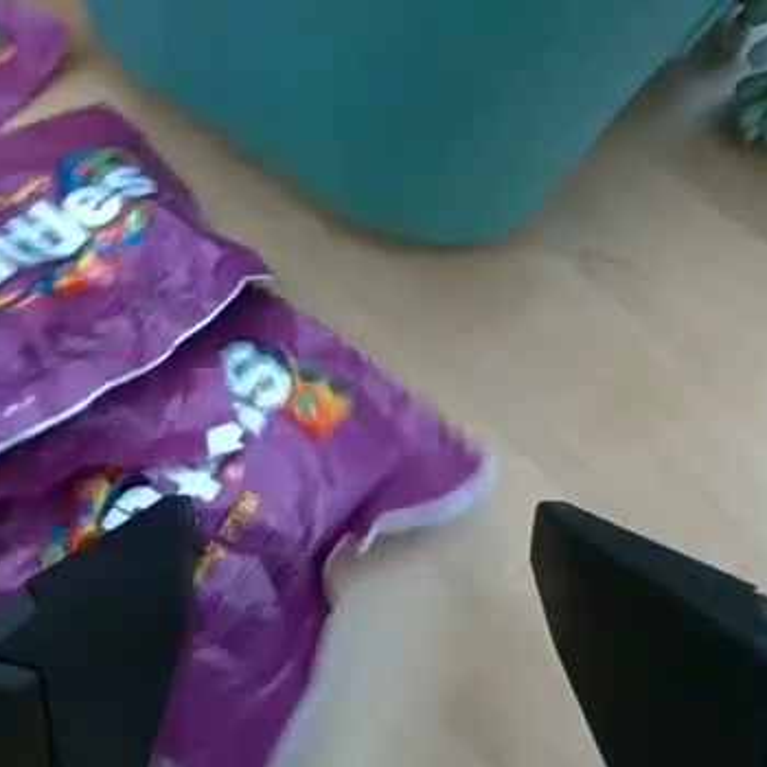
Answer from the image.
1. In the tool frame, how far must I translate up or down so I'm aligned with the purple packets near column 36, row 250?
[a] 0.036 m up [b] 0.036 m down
a
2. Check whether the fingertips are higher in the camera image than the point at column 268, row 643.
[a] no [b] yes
b
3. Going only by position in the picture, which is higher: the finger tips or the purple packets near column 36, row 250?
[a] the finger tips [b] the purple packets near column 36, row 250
b
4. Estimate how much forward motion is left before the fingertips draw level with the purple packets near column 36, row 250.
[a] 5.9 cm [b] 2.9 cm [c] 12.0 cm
b
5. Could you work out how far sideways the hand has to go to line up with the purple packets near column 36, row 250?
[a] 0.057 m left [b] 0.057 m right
a
